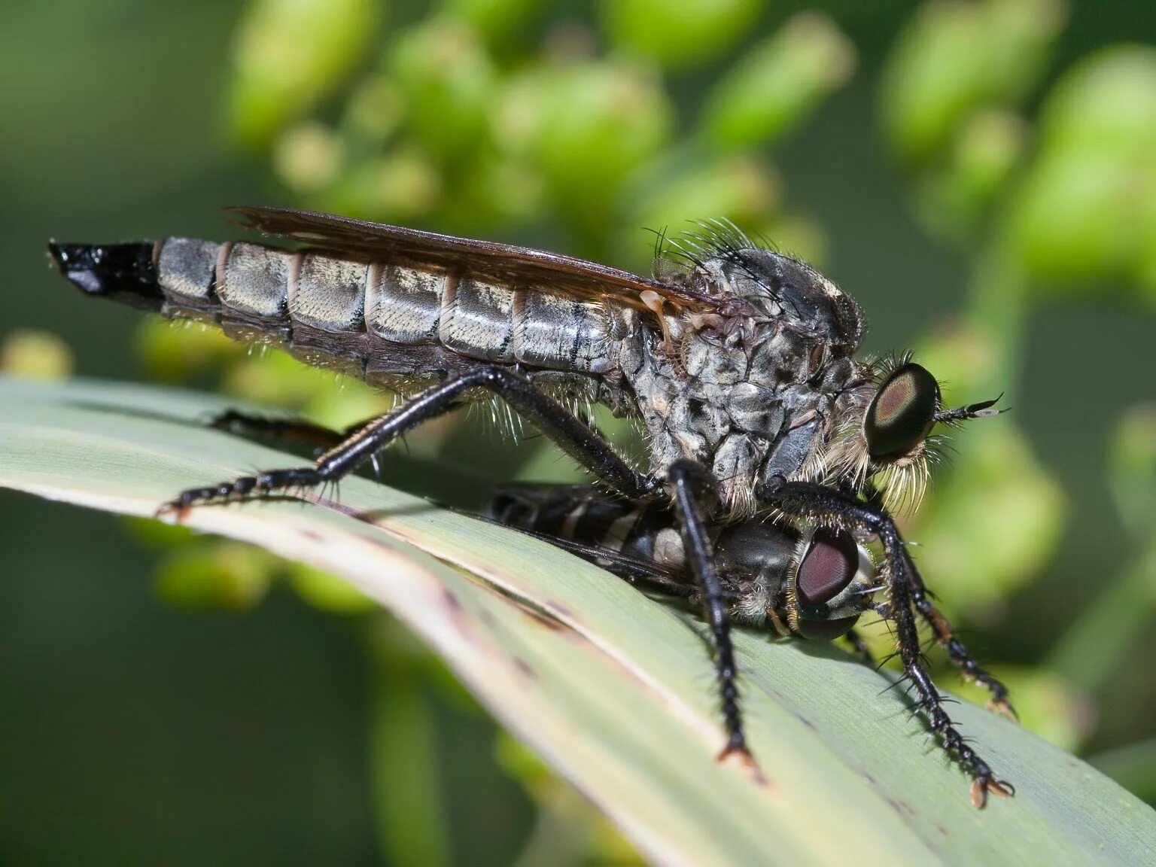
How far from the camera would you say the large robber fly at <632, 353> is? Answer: Along the camera's viewing axis, the large robber fly at <632, 353> is 4.2 centimeters out.
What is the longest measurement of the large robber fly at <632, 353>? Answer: The overall length of the large robber fly at <632, 353> works out to 2.3 centimeters.
